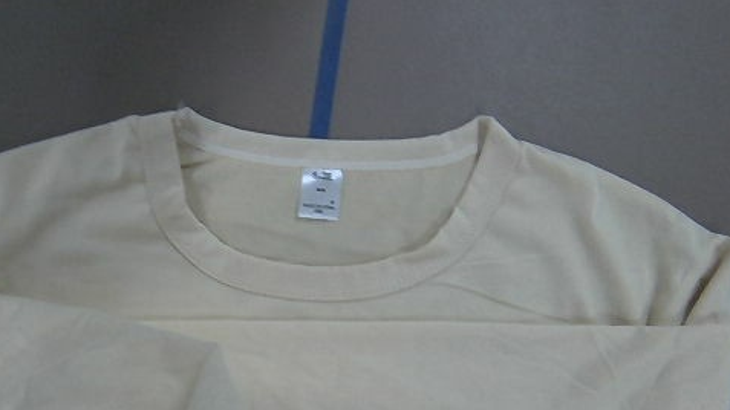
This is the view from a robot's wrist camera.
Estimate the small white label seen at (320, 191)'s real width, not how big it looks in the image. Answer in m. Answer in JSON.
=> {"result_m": 0.021}
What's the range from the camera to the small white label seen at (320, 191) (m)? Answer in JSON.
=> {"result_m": 0.360}
